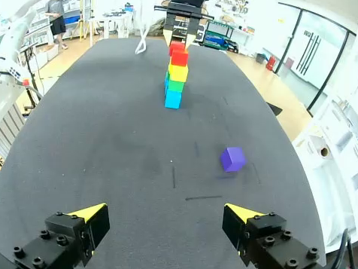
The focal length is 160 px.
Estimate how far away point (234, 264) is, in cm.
16.2
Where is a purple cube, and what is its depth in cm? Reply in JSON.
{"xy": [232, 157], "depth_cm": 24.2}
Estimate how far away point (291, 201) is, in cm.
23.3
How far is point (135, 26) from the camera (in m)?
2.90
